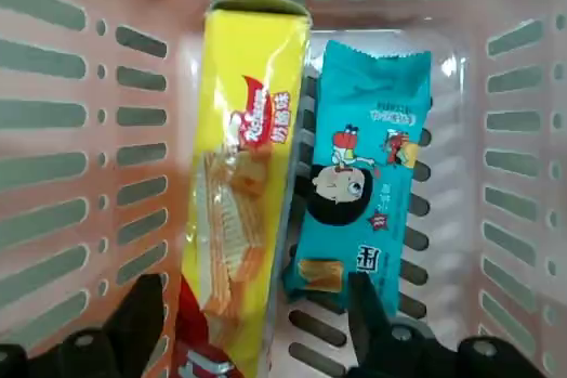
Q1. Is the yellow packet at (241,200) positioned less than 2.8 centimetres from the arm's fingertips? True or false?
A1. False.

Q2. In this picture, the pink basket at (64,4) is left of the gripper or right?
A2. Left.

